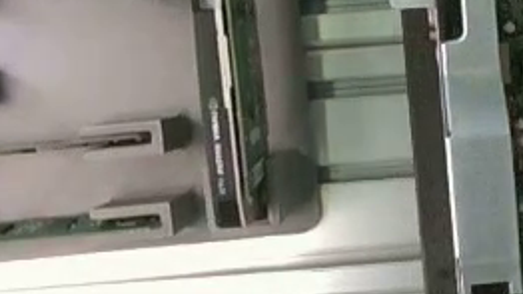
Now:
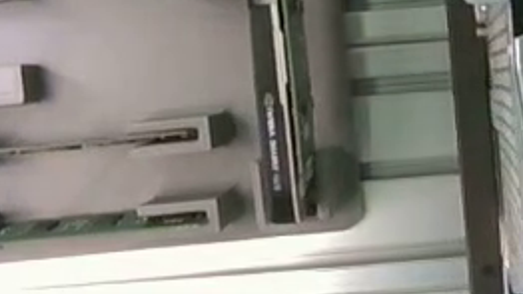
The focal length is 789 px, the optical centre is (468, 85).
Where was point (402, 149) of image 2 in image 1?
[359, 151]
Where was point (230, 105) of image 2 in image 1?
[186, 107]
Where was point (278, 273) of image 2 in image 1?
[235, 276]
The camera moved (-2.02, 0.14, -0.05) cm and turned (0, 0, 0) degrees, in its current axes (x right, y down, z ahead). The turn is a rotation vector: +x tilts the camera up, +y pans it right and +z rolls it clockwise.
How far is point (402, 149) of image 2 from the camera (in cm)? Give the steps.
In image 1: (359, 151)
Lens distortion: small
Without the rotation = (359, 151) rotated by (0, 0, 0) degrees = (359, 151)
Shift in x = 359 - 402 = -43 px
Pixels from centre = 359 - 468 = -109 px
Depth = (focal length * move right - pixels from centre * move ahead) / shift = (789 * (-2.02) - (-109) * (-0.05)) / (-43) = (-1593.78 - 5.45) / (-43) = -1599.23 / (-43) = 37.2 cm
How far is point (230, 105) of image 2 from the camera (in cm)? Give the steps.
In image 1: (186, 107)
Lens distortion: small
Without the rotation = (186, 107) rotated by (0, 0, 0) degrees = (186, 107)
Shift in x = 186 - 230 = -44 px
Pixels from centre = 186 - 468 = -282 px
Depth = (focal length * move right - pixels from centre * move ahead) / shift = (789 * (-2.02) - (-282) * (-0.05)) / (-44) = (-1593.78 - 14.1) / (-44) = -1607.88 / (-44) = 36.5 cm
